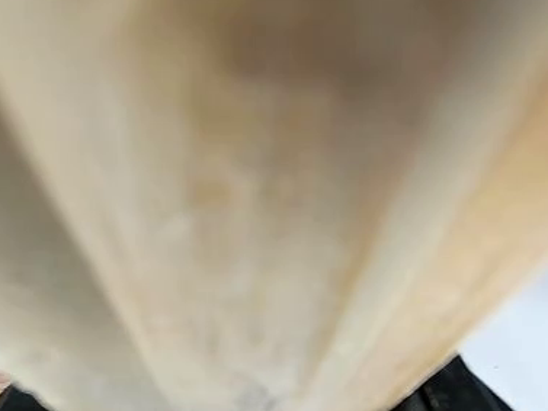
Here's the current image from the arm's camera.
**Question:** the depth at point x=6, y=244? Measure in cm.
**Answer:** The distance between the lens and point x=6, y=244 is 4.6 centimetres.

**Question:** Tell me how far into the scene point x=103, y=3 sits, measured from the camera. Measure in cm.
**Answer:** The picture puts point x=103, y=3 at a depth of 4.0 centimetres.

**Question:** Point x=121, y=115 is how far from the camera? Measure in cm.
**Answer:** Point x=121, y=115 lies at roughly 4.2 centimetres from the camera.

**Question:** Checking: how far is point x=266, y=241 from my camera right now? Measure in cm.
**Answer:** The picture puts point x=266, y=241 at a depth of 4.8 centimetres.

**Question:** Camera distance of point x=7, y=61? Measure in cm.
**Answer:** In camera coordinates, point x=7, y=61 has a depth of 4.1 centimetres.

